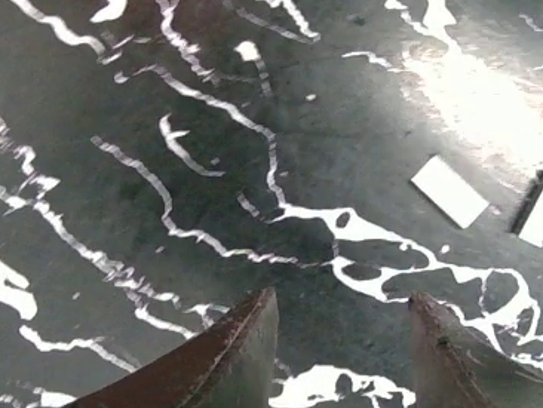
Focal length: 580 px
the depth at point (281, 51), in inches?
8 inches
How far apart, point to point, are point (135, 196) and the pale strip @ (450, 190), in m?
0.11 metres
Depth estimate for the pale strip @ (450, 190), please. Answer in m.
0.20 metres
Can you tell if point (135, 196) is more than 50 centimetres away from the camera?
no
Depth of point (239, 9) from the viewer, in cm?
20 centimetres
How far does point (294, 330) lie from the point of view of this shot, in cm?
21 centimetres
